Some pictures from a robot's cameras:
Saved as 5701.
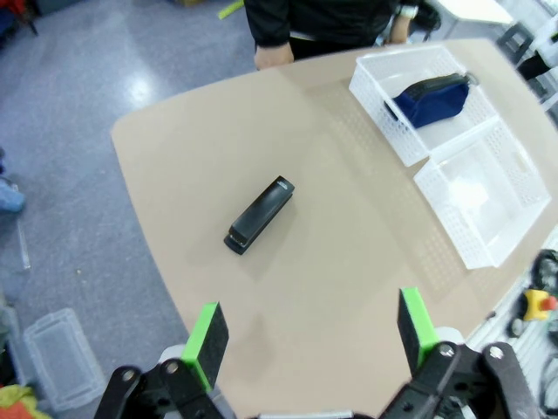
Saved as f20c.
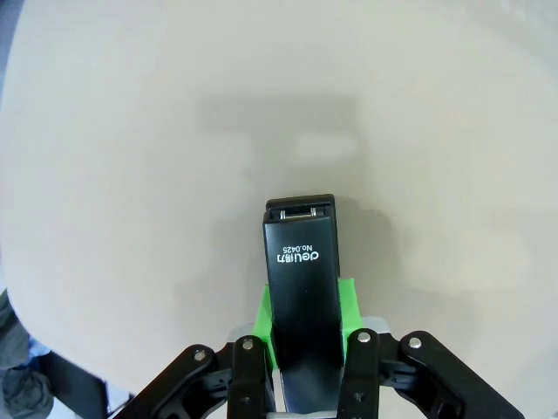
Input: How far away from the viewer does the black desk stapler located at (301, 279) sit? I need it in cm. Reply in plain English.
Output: Looking through the camera, the black desk stapler located at (301, 279) is about 12.0 cm away.
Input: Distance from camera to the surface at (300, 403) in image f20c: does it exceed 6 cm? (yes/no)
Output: Yes.
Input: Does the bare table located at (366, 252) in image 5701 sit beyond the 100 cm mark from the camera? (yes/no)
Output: No.
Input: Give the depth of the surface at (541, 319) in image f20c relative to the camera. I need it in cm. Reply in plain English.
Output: As far as I can tell, the surface at (541, 319) in image f20c is 16.8 cm from the camera.
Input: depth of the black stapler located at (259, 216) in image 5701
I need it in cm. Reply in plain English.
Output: The camera is separated from the black stapler located at (259, 216) in image 5701 by 39.4 cm.
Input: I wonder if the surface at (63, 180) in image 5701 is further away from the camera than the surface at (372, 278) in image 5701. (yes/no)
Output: Yes.
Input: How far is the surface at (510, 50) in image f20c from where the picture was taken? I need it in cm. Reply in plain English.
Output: The surface at (510, 50) in image f20c is at a depth of 12.3 cm.
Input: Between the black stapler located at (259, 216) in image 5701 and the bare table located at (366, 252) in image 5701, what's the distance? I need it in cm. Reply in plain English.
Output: In the real scene, the black stapler located at (259, 216) in image 5701 and the bare table located at (366, 252) in image 5701 are separated by 18.0 cm, point to point.
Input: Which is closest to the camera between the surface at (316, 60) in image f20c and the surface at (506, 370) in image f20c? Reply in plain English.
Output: Checking the surface at (316, 60) in image f20c against the surface at (506, 370) in image f20c, the one with less depth is the surface at (316, 60) in image f20c.
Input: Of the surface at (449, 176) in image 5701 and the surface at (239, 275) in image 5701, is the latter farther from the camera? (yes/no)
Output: No.
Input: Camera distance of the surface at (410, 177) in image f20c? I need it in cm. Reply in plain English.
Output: As far as I can tell, the surface at (410, 177) in image f20c is 15.2 cm from the camera.
